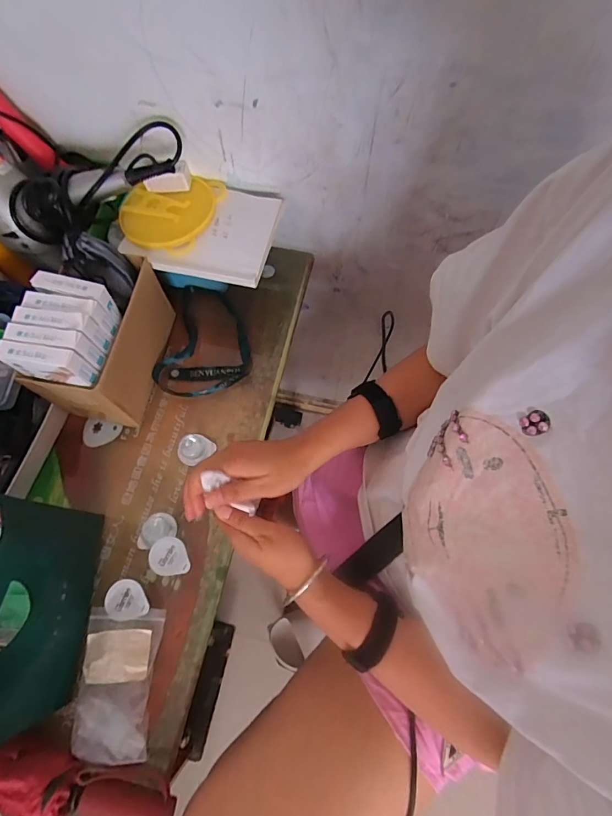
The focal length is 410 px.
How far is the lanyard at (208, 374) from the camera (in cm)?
62.3
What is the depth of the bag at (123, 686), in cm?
45.5
